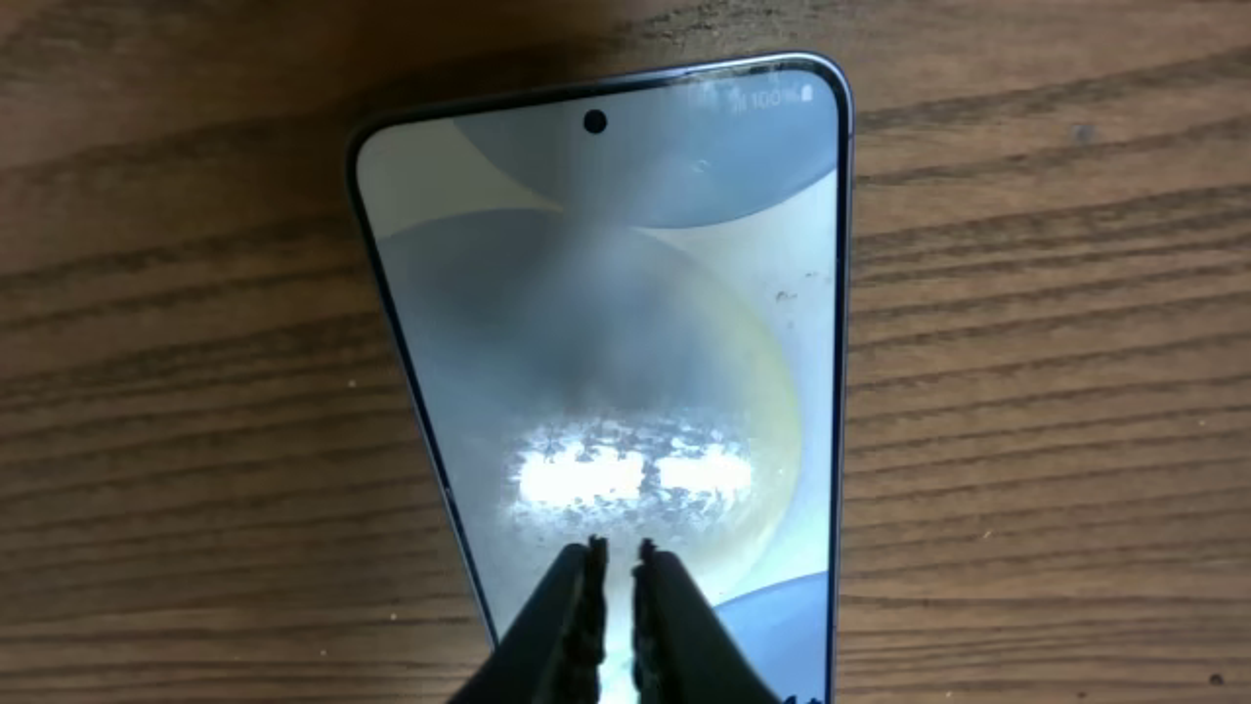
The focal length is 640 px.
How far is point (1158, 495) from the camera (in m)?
0.143
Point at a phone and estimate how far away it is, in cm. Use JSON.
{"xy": [606, 221], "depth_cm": 9.8}
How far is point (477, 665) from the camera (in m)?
0.148
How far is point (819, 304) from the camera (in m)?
0.107
